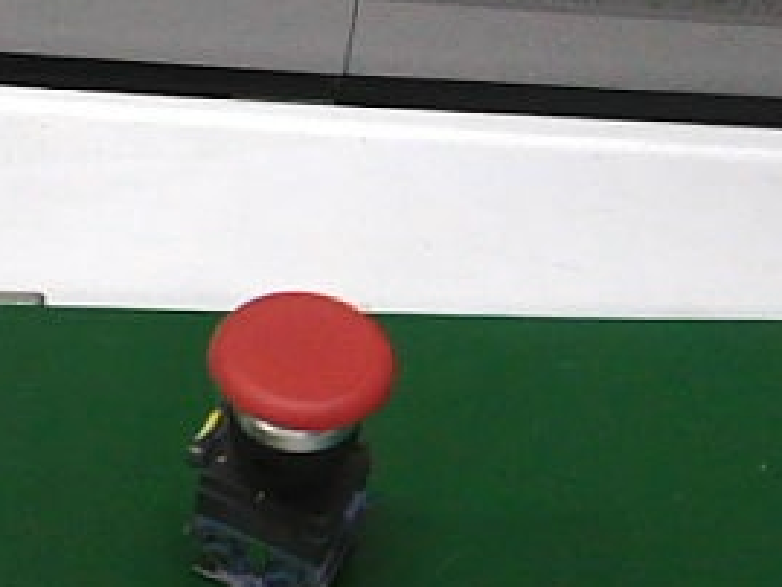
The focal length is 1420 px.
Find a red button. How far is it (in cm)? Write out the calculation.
Position in the image: (297, 358)
Edges: (210, 360), (393, 360)
Span in the image = 393 - 210 = 183 px
True span ≈ 3.8 cm
Distance = focal length × true span / span in the image = 1420 × 3.8 / 183 = 29.5 cm
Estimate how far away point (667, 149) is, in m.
0.586
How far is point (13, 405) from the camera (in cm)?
37.0
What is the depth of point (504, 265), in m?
0.529
